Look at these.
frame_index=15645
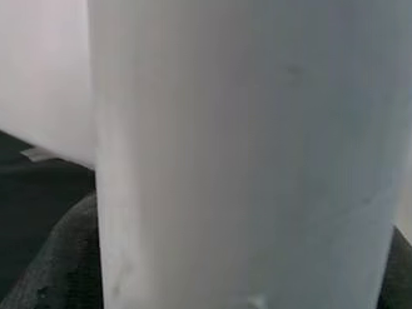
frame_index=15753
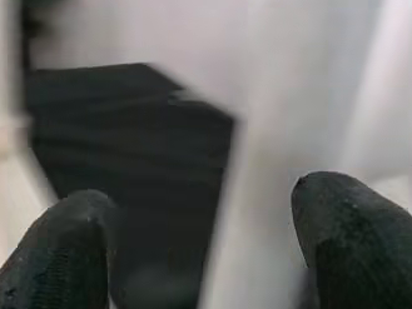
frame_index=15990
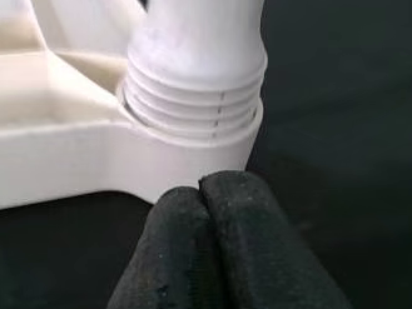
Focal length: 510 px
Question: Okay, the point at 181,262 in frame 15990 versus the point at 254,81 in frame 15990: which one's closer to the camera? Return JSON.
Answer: {"answer": "point at 181,262 in frame 15990"}

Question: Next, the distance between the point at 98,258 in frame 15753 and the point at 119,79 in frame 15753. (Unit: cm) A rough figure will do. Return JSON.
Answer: {"answer_cm": 79}

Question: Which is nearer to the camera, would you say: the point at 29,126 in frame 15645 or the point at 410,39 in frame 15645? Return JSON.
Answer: {"answer": "point at 410,39 in frame 15645"}

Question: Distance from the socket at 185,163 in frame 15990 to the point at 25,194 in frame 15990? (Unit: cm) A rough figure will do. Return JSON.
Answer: {"answer_cm": 7}

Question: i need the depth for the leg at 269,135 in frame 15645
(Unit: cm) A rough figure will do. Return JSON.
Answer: {"answer_cm": 5}

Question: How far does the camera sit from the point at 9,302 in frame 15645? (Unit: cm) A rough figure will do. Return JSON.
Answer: {"answer_cm": 6}

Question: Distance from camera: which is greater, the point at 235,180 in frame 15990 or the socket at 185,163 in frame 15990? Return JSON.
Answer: {"answer": "socket at 185,163 in frame 15990"}

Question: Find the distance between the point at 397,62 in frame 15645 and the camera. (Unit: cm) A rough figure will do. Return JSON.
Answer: {"answer_cm": 5}

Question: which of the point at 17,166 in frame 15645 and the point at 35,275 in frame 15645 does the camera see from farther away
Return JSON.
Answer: {"answer": "point at 17,166 in frame 15645"}

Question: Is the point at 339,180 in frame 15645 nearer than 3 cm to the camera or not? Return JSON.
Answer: {"answer": false}

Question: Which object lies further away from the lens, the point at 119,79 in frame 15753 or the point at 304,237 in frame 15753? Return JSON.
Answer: {"answer": "point at 119,79 in frame 15753"}

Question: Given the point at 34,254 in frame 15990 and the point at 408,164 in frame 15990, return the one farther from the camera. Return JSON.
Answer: {"answer": "point at 408,164 in frame 15990"}

